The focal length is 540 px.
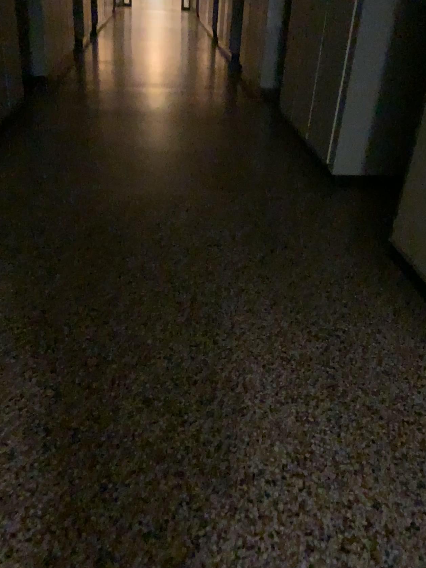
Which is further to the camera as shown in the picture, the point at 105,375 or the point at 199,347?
the point at 199,347

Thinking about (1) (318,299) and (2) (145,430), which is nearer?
(2) (145,430)

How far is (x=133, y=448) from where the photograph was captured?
5.70ft

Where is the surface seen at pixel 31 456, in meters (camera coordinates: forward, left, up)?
(1.69, 0.56, -0.54)

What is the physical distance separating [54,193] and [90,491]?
97.1 inches

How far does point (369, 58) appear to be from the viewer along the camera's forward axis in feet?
11.8

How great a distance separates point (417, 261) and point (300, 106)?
101 inches

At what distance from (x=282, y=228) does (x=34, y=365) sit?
1.81m

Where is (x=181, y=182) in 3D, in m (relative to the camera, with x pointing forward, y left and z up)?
(3.94, 0.23, 0.74)

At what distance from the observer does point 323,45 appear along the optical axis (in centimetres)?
412

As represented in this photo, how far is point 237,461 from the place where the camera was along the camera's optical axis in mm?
1718

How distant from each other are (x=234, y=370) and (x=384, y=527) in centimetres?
80

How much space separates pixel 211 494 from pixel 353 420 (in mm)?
604

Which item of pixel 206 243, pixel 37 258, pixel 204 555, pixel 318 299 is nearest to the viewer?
pixel 204 555

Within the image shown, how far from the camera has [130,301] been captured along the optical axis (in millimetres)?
2500

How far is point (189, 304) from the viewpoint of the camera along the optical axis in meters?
2.51

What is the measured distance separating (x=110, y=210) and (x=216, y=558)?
2.40 meters

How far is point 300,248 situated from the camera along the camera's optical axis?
3098 mm

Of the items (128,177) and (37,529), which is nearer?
(37,529)

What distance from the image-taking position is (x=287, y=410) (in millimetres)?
1939

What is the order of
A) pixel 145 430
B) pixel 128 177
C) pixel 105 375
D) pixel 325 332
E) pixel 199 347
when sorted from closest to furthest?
pixel 145 430
pixel 105 375
pixel 199 347
pixel 325 332
pixel 128 177

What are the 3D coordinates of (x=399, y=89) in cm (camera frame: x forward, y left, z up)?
(372, -129, 135)

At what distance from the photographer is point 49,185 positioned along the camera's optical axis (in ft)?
12.2
